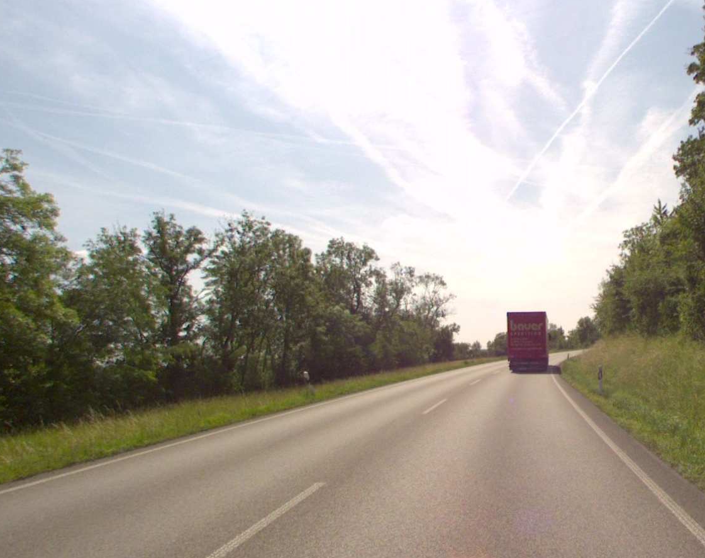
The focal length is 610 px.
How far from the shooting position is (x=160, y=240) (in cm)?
5286

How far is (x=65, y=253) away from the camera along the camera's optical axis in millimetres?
29848

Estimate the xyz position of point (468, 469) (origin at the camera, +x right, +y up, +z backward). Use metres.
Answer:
(1.48, -2.38, -7.46)

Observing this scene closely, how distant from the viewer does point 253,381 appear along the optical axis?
5705 centimetres

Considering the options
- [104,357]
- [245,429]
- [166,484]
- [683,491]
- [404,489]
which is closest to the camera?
[683,491]

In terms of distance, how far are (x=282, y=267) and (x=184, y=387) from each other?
15.8m

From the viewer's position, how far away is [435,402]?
17.8m

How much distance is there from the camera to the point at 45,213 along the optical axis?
2854 centimetres

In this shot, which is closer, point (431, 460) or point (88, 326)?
point (431, 460)

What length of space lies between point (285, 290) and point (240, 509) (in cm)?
5134

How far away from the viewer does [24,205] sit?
90.6 ft

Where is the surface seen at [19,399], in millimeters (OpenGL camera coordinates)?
(-13806, -5351, -30168)

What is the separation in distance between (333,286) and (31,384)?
48174 mm

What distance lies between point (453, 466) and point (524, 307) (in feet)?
102

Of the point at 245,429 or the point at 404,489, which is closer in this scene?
the point at 404,489

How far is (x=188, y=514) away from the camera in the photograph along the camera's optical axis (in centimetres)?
625

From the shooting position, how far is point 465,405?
16.3m

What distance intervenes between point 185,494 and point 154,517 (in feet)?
3.18

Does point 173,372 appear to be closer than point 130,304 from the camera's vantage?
No

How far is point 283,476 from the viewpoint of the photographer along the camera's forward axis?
789cm

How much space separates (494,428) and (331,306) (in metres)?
58.6

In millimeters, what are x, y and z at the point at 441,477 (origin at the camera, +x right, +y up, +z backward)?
(1095, -2373, -7175)

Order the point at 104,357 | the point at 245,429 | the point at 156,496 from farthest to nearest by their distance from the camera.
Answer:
the point at 104,357, the point at 245,429, the point at 156,496
